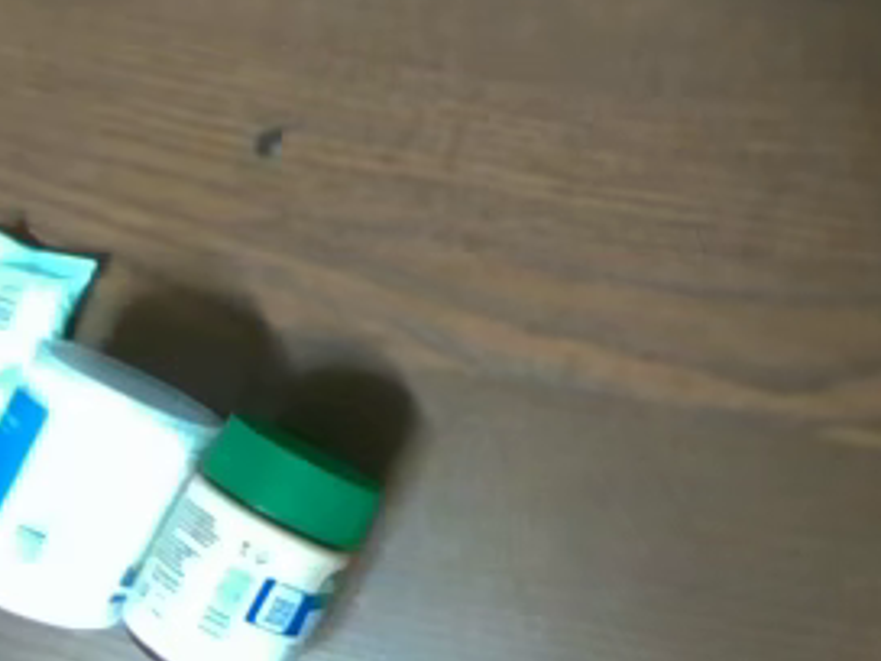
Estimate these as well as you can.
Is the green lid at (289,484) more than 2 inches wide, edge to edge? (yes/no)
No

